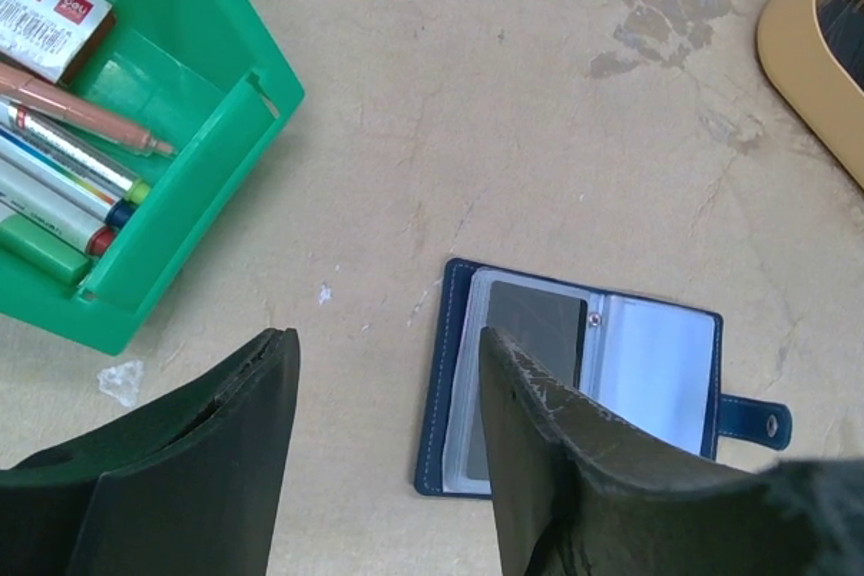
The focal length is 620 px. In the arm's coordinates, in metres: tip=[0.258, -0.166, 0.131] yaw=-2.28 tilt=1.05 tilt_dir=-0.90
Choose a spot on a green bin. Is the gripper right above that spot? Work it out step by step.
Green bin: pixel (188, 70)
Where the gripper would land: (306, 346)
Error right in the picture ≈ -0.055 m
Error up in the picture ≈ 0.111 m
Picture right, in the arm's axes = (cos(yaw), sin(yaw)) = (cos(-2.28), sin(-2.28)) = (-0.651, -0.759)
Picture up, in the arm's axes = (-sin(yaw), cos(yaw)) = (0.759, -0.651)
Move = error right * picture right + error up * picture up = -0.055 * (-0.651, -0.759) + 0.111 * (0.759, -0.651) = (0.120, -0.031) m
New position = tip + move = (0.258, -0.166) + (0.120, -0.031) = (0.378, -0.197) m
Distance to move = sqrt(0.120^2 + (-0.031)^2) = 0.124 m
Lined up (within 0.02 m)? 0.124 >= 0.02, so no
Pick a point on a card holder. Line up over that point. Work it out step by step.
Card holder: pixel (745, 419)
Where the gripper would land: (306, 346)
Error right in the picture ≈ 0.214 m
Error up in the picture ≈ -0.033 m
Picture right, in the arm's axes = (cos(yaw), sin(yaw)) = (cos(-2.28), sin(-2.28)) = (-0.651, -0.759)
Picture up, in the arm's axes = (-sin(yaw), cos(yaw)) = (0.759, -0.651)
Move = error right * picture right + error up * picture up = 0.214 * (-0.651, -0.759) + (-0.033) * (0.759, -0.651) = (-0.164, -0.141) m
New position = tip + move = (0.258, -0.166) + (-0.164, -0.141) = (0.094, -0.307) m
Distance to move = sqrt((-0.164)^2 + (-0.141)^2) = 0.216 m
Lined up to begin with (within 0.02 m)? 0.216 >= 0.02, so no
